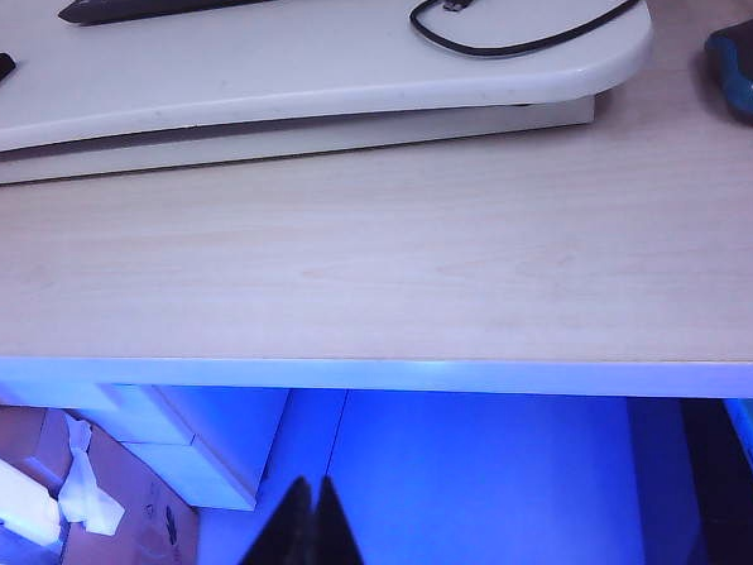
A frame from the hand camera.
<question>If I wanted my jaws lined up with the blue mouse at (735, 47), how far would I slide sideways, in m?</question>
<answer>right by 0.20</answer>
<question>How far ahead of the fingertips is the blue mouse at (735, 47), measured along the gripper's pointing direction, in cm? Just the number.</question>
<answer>27</answer>
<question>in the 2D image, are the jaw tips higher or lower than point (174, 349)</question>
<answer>lower</answer>
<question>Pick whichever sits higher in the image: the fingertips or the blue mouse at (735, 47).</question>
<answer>the blue mouse at (735, 47)</answer>
